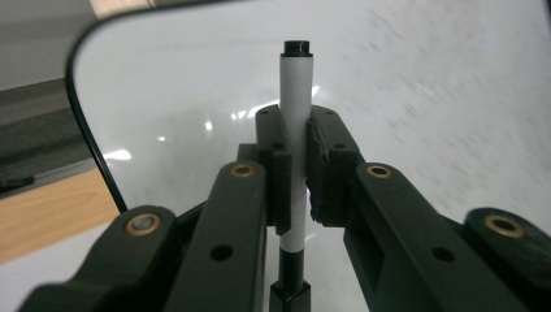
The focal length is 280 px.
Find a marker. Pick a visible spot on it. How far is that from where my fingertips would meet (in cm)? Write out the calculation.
Where the fingertips would meet: at (288, 143), depth ≈ 10.8 cm
Marker: at (296, 60), depth ≈ 9.6 cm
Ahead = object depth - fingertip depth = 9.6 - 10.8 = -1.2 cm
Right of the fingertips ≈ 0.3 cm
Down from the fingertips ≈ -2.8 cm
Distance = √(ahead² + right² + down²) = √((-1.2)² + 0.3² + (-2.8)²) = 3.1 cm
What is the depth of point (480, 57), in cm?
22.4
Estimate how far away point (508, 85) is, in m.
0.239
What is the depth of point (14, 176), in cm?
101.8
